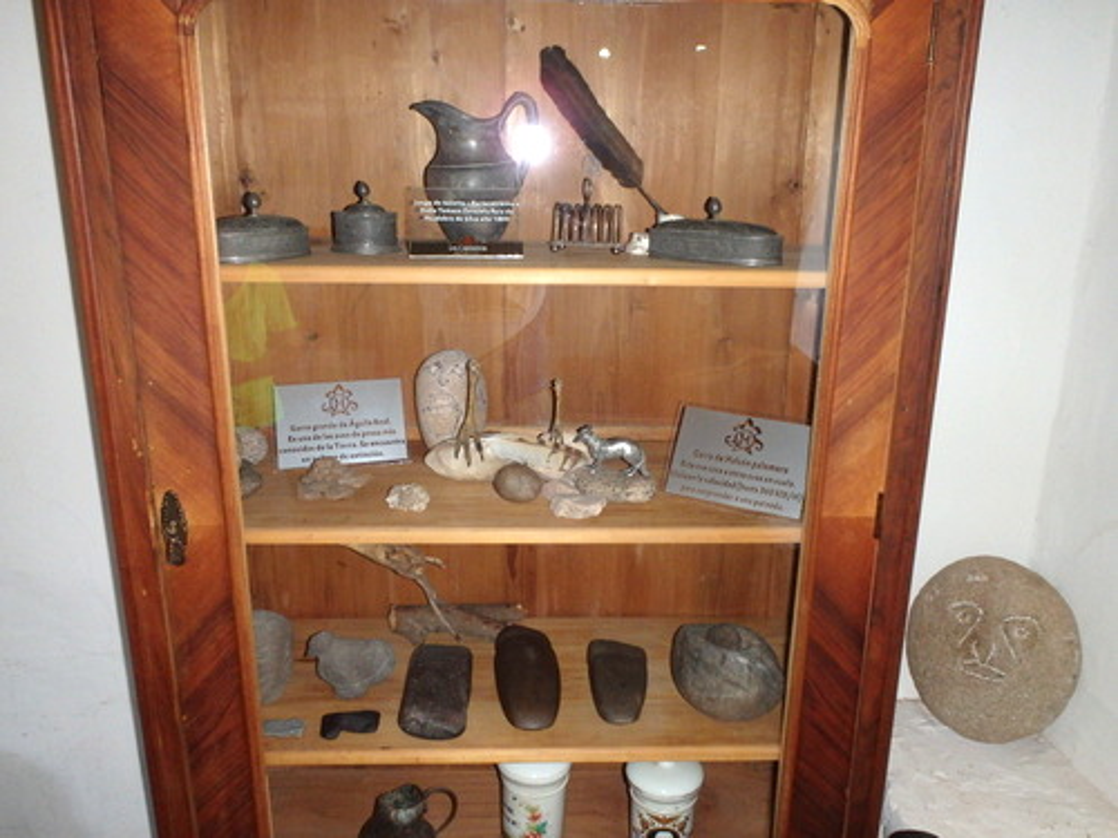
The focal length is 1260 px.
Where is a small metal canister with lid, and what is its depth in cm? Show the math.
Position in the image: (260, 235)
Endpoints: (218, 231), (309, 240)
Apparent size = √((309 - 218)² + (240 - 231)²) = 91 px
True size ≈ 12.3 cm
Distance = focal length · true size / apparent size = 1260 · 12.3 / 91 = 170.3 cm
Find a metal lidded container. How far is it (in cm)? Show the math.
Position in the image: (716, 240)
Endpoints: (649, 235), (783, 246)
Apparent size = √((783 - 649)² + (246 - 235)²) = 134 px
True size ≈ 18.9 cm
Distance = focal length · true size / apparent size = 1260 · 18.9 / 134 = 177.7 cm
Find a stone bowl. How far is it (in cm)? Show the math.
Position in the image: (725, 671)
Endpoints: (671, 642), (781, 698)
Apparent size = √((781 - 671)² + (698 - 642)²) = 123 px
True size ≈ 18.4 cm
Distance = focal length · true size / apparent size = 1260 · 18.4 / 123 = 188.5 cm
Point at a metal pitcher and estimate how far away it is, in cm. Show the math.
Position in the image: (472, 168)
Endpoints: (472, 242), (475, 117)
Apparent size = √((475 - 472)² + (242 - 117)²) = 125 px
True size ≈ 17.7 cm
Distance = focal length · true size / apparent size = 1260 · 17.7 / 125 = 178.4 cm
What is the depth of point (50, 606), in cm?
213.0
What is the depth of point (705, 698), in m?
1.904
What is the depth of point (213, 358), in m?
1.608
